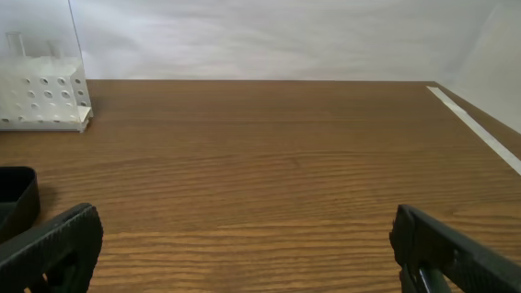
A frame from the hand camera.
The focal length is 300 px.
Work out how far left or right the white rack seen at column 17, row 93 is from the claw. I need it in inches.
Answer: Left by 12.8 inches.
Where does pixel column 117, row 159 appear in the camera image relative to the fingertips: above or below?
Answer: Above.
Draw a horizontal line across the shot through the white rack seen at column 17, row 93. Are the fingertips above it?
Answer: No.
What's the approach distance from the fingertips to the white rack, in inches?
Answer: Approximately 10.6 inches.
